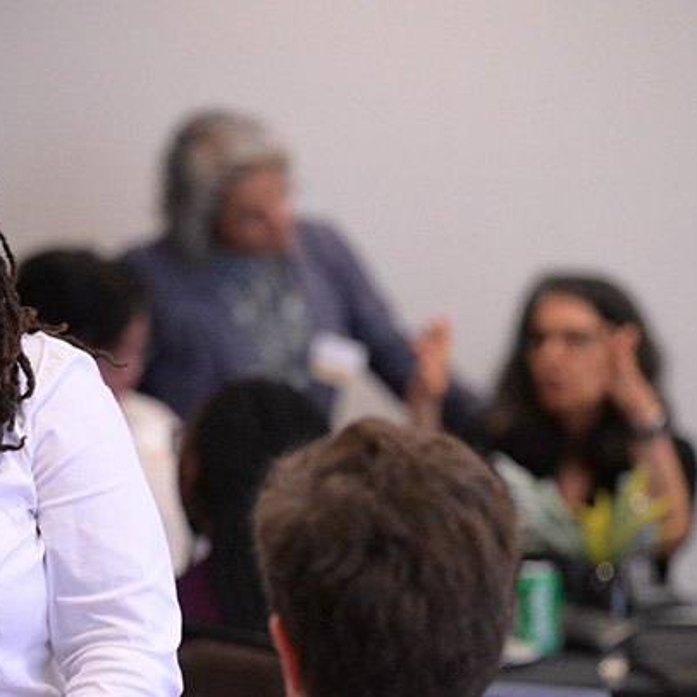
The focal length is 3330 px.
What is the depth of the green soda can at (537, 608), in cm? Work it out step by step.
Opposite edges: (540, 560), (540, 656)
Actual size ≈ 19.3 cm
Size in pixels = 656 − 560 = 96 px
Distance = focal length × actual size / size in pixels = 3330 × 19.3 / 96 = 669.5 cm
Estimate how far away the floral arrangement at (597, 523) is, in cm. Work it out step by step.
Opposite edges: (510, 492), (660, 508)
Actual size ≈ 33.4 cm
Size in pixels = √((660 − 510)² + (508 − 492)²) = 151 px
Distance = focal length × actual size / size in pixels = 3330 × 33.4 / 151 = 736.6 cm
